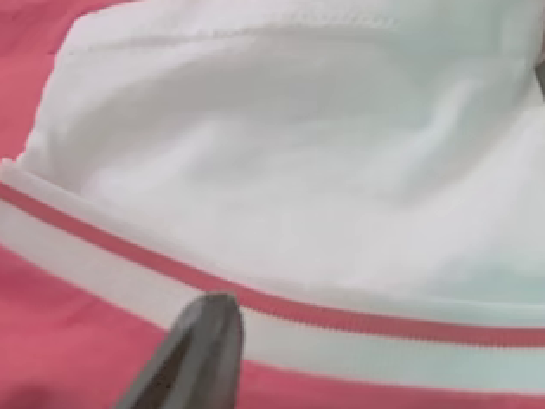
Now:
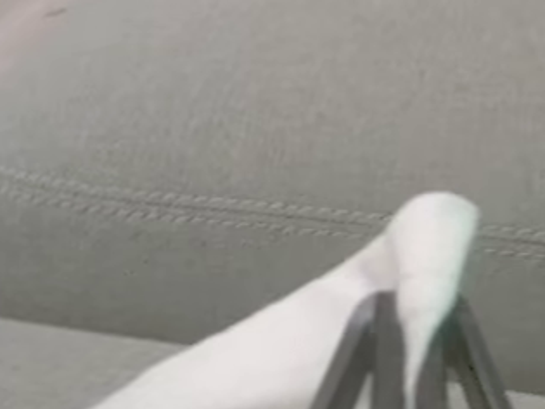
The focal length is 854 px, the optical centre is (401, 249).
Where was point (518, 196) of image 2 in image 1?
out of view
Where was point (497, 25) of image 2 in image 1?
out of view
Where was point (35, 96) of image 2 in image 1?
out of view
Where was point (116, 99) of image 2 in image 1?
out of view
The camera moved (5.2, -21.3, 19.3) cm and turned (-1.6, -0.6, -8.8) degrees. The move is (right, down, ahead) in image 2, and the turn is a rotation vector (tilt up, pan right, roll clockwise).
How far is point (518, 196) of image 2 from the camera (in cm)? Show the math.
Match in image 1: out of view, so can't triangulate
Depth by eye ≈ 32.9 cm
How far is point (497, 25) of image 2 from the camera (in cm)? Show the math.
Match in image 1: out of view, so can't triangulate
Depth by eye ≈ 38.8 cm
